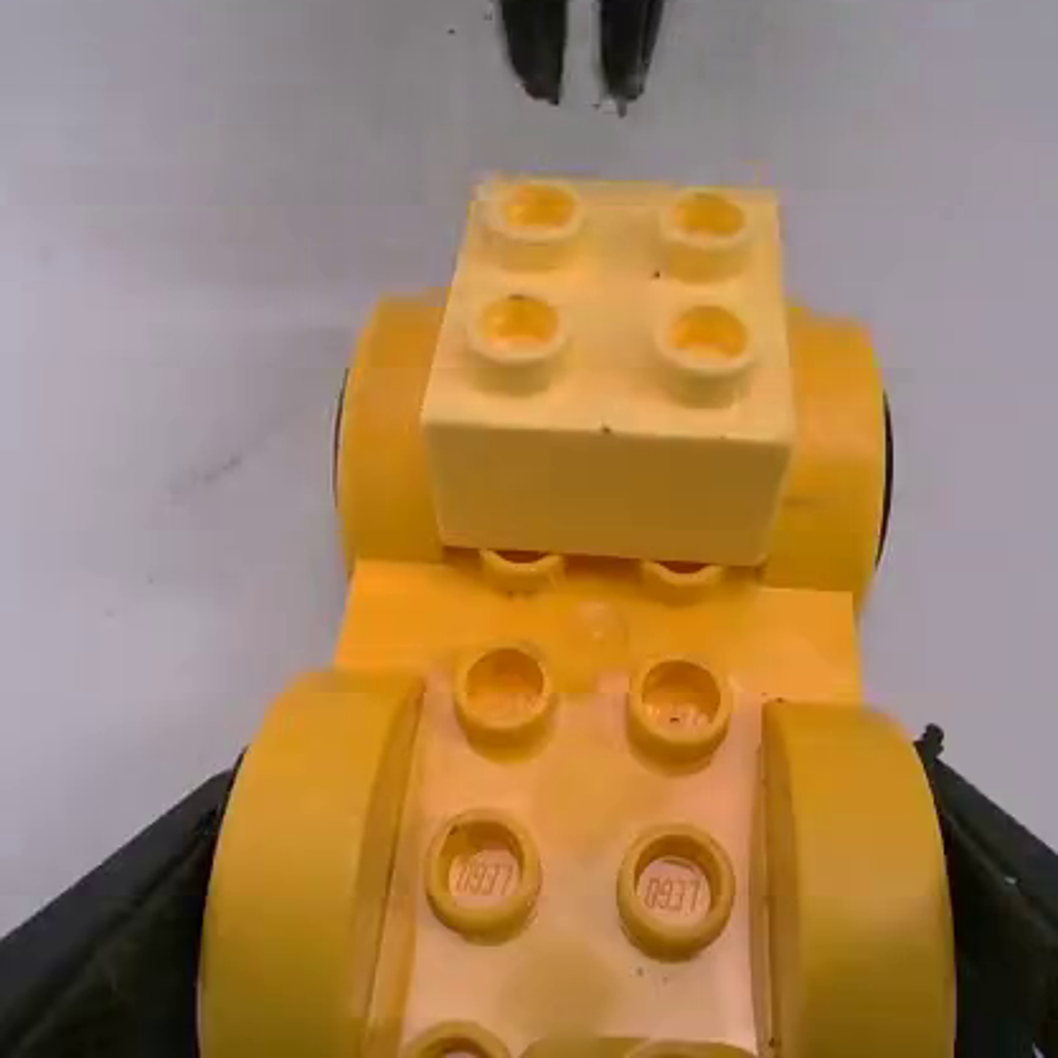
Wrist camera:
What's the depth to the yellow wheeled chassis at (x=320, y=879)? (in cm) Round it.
Roughly 7cm from the viewpoint.
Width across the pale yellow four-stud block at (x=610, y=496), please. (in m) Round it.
0.03m wide.
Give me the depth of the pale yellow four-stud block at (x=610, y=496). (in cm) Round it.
Looks like 9cm.
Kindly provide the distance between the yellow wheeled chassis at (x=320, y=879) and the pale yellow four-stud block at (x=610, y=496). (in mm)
Straight line: 39mm.
